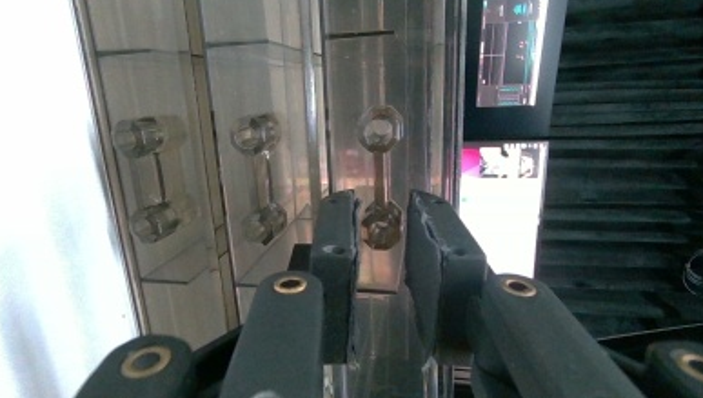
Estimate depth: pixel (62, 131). 0.10 m, roughly.
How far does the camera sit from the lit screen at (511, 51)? Depth: 1.54 m.
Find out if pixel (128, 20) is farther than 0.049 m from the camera yes
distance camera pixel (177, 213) It's roughly 0.12 m from the lens.
